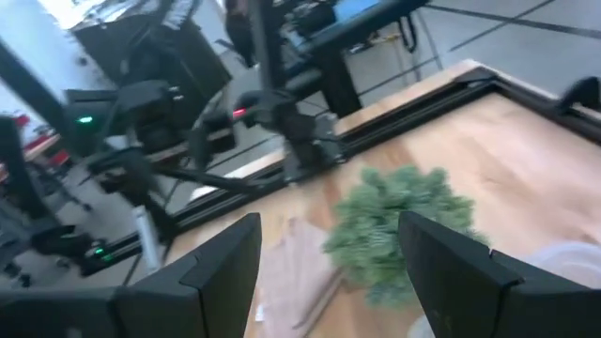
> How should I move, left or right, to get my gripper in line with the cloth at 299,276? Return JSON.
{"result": "left"}
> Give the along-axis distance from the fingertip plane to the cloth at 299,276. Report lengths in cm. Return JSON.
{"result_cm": 23.5}
